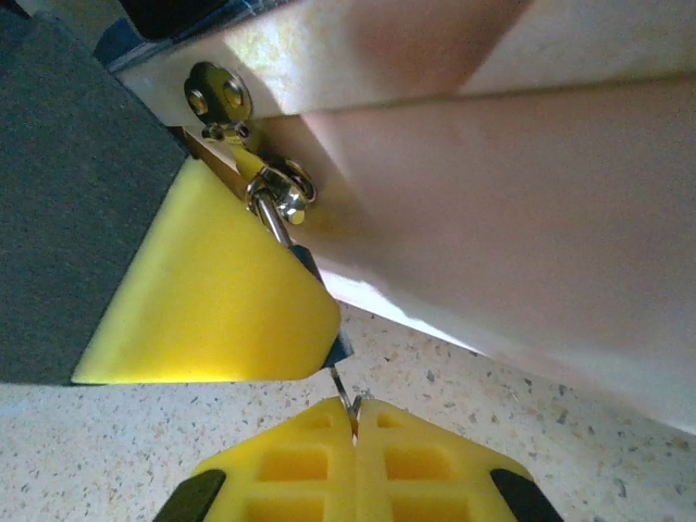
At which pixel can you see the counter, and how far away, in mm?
(109,446), 225 mm

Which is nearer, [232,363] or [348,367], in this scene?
[232,363]

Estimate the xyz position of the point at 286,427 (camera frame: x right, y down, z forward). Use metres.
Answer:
(-0.012, 0.030, 0.078)

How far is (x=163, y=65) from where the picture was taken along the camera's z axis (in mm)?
87

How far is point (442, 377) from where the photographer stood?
15.4 cm

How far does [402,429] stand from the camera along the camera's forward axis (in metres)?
0.077

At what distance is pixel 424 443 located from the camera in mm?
72

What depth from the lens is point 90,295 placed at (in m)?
0.057

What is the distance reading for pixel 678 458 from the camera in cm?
11.1

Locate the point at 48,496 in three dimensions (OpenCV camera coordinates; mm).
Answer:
(-164, 126, 229)

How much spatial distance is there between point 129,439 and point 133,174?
8.28 inches

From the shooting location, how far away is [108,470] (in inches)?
8.51

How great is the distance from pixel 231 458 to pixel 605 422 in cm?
10.9

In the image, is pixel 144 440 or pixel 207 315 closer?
pixel 207 315

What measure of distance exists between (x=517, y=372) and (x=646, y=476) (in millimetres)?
43

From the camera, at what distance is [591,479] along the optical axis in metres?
0.117

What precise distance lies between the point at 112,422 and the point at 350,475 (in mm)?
224

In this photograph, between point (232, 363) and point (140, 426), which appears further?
point (140, 426)

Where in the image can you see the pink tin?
(522, 185)

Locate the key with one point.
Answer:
(340, 350)

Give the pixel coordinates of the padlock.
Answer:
[277, 199]
